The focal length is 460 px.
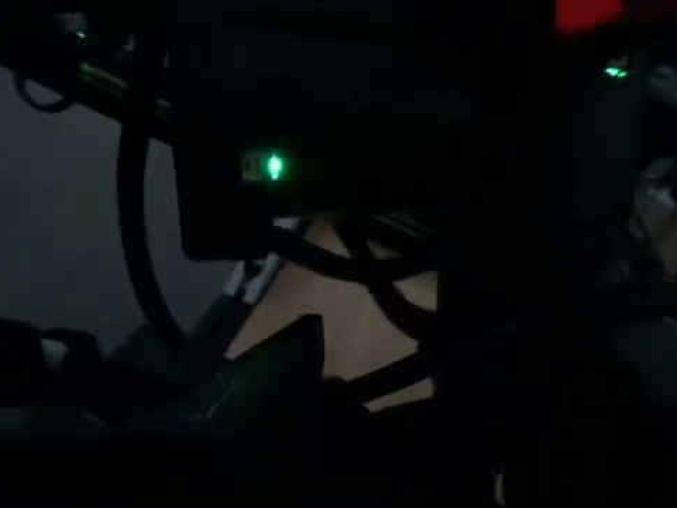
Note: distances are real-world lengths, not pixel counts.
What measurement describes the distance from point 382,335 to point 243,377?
20.9 centimetres

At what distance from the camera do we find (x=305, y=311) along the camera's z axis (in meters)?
0.276

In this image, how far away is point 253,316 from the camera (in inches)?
10.25

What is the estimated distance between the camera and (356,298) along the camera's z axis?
298 millimetres

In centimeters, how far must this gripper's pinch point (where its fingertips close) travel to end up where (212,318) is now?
16.6

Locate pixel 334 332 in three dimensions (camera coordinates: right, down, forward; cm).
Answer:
(-0.2, 4.6, 27.1)

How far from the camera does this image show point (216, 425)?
0.202ft

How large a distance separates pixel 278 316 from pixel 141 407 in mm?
85

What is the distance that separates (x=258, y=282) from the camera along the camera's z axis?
0.906 feet

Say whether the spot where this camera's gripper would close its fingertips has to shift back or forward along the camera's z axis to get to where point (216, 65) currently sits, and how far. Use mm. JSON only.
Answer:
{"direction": "back", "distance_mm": 22}

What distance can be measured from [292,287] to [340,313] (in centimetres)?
3.4

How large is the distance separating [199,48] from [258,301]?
19.5cm

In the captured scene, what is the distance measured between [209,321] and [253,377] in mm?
179

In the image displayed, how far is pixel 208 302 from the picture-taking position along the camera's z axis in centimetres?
25.6

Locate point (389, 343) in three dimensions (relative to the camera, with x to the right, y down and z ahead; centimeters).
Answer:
(3.2, 5.4, 27.7)

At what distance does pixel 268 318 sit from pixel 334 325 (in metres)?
0.040

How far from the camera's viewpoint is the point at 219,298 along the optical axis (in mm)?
261

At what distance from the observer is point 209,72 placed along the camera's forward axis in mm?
87

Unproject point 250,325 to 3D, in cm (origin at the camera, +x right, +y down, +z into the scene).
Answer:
(-4.7, 3.9, 25.4)

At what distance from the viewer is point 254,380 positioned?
0.248 feet

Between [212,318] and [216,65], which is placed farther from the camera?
[212,318]
